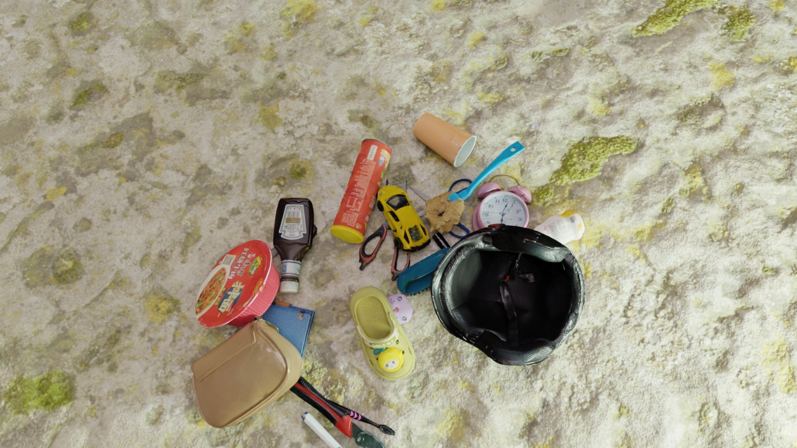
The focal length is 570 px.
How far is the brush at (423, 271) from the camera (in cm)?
112.6
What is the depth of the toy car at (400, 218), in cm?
116.9
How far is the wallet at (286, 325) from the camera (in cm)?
112.2
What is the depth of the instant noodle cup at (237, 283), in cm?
110.6
